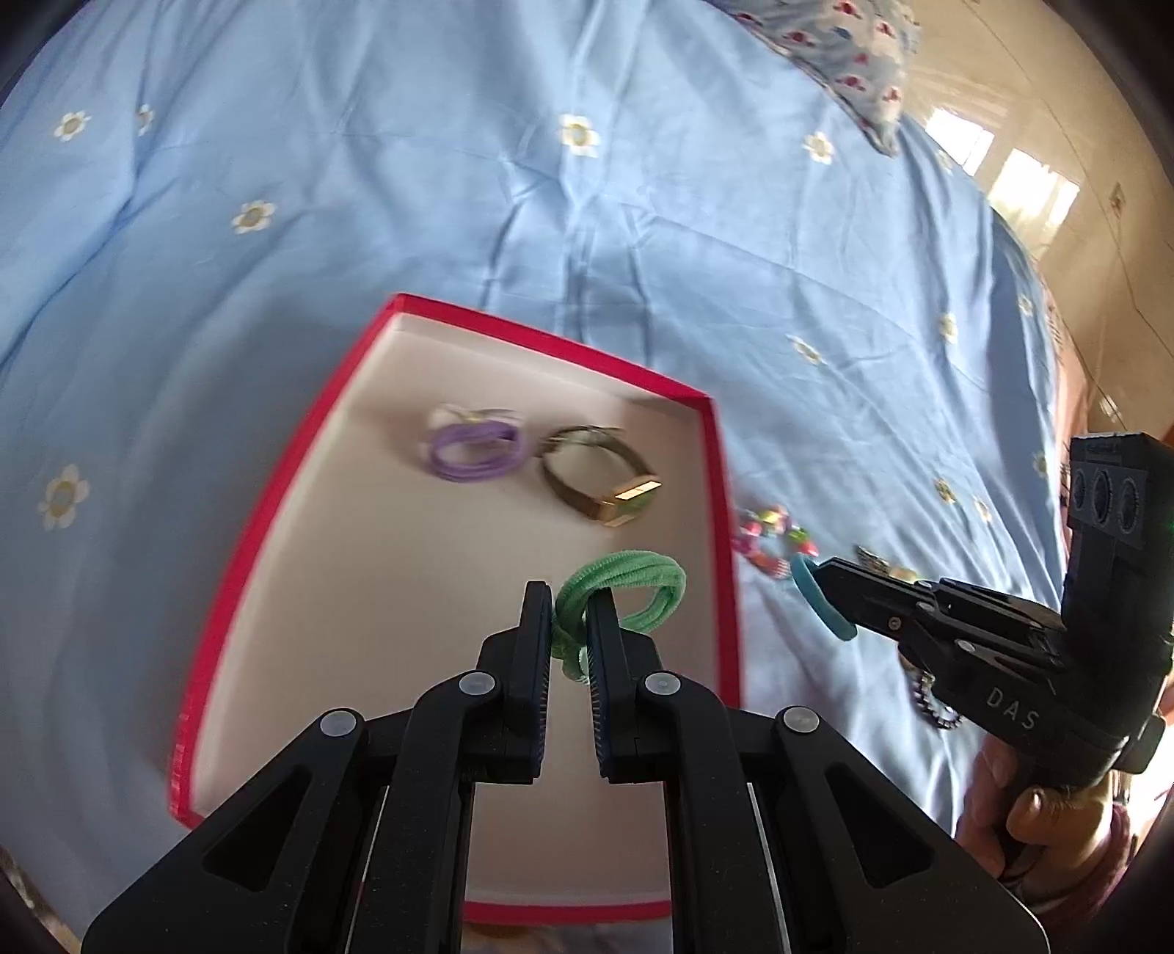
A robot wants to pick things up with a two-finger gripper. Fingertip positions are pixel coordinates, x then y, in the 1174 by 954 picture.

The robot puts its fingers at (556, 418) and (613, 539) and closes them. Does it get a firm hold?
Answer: Yes

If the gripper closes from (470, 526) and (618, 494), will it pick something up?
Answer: No

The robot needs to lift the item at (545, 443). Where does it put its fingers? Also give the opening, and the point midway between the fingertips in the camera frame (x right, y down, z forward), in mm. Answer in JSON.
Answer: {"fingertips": [[530, 495], [655, 465]], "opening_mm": 81, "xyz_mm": [17, -3, 239]}

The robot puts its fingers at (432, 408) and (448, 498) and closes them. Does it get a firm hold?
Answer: No

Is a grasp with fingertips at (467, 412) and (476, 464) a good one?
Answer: Yes

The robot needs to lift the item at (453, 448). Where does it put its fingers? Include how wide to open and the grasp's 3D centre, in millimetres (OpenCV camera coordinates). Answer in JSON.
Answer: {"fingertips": [[451, 398], [495, 503]], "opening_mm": 68, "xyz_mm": [-48, -18, 224]}

